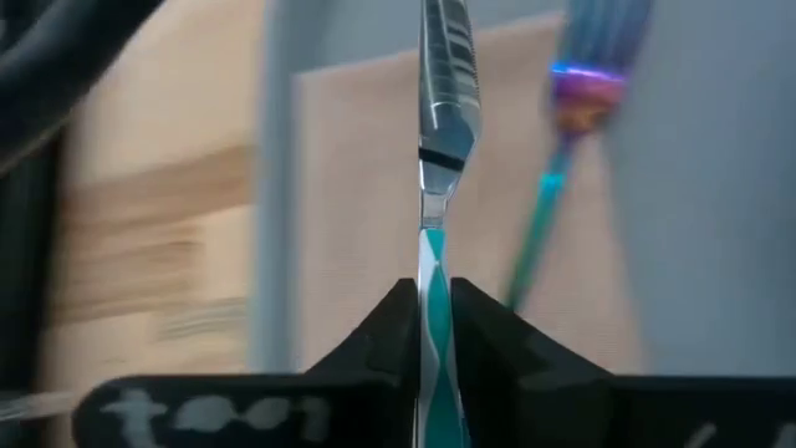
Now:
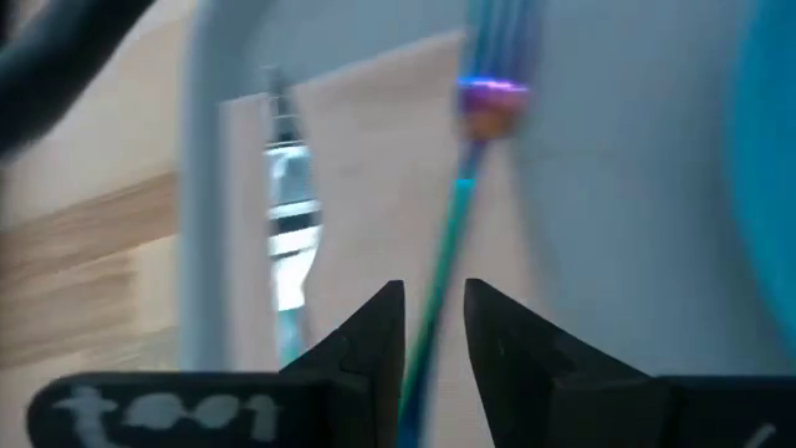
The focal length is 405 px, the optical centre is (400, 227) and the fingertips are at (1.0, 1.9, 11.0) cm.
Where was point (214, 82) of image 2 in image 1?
[292, 55]
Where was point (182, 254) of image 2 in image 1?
[255, 228]
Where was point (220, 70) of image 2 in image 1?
[298, 45]
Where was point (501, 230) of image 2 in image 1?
[588, 229]
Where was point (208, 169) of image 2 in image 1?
[282, 145]
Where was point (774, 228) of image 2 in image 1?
out of view
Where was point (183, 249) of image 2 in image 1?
[256, 223]
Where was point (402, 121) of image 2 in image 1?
[489, 107]
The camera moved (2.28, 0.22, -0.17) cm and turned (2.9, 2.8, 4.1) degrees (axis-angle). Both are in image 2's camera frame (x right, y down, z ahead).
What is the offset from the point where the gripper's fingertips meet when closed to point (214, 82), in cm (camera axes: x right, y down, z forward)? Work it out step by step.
Same point in image 1: (292, 55)
Lens distortion: small
With the camera's turn undone = (292, 55) rotated by (-2.9, -2.8, -4.1) degrees = (262, 85)
Shift in x = 262 - 214 = 48 px
Pixels from centre = 262 - 400 = -138 px
Depth = (focal length · move right - pixels from centre · move ahead) / shift = (405 · 2.28 - (-138) · (-0.17)) / 48 = (923.4 - 23.46) / 48 = 899.94 / 48 = 18.7 cm
Right of the camera ≈ -8.8 cm
Down from the camera ≈ -6.8 cm
From the fingertips = (right, down, depth) - fingertips = (-8.8, -6.8, 18.7) - (1.0, 1.9, 11.0) = (-9.8, -8.7, 7.7) cm
Between the fingers? no
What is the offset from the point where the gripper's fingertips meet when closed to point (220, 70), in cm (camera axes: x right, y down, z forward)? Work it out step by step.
Same point in image 1: (298, 45)
Lens distortion: small
With the camera's turn undone = (298, 45) rotated by (-2.9, -2.8, -4.1) degrees = (267, 75)
Shift in x = 267 - 220 = 47 px
Pixels from centre = 267 - 400 = -133 px
Depth = (focal length · move right - pixels from centre · move ahead) / shift = (405 · 2.28 - (-133) · (-0.17)) / 47 = (923.4 - 22.61) / 47 = 900.79 / 47 = 19.2 cm
Right of the camera = (x - centre x) · depth / focal length = (220 - 400) · 19.2 / 405 = -8.5 cm
Down from the camera = (y - centre y) · depth / focal length = (70 - 227) · 19.2 / 405 = -7.4 cm
From the fingertips = (right, down, depth) - fingertips = (-8.5, -7.4, 19.2) - (1.0, 1.9, 11.0) = (-9.5, -9.3, 8.2) cm
Between the fingers? no
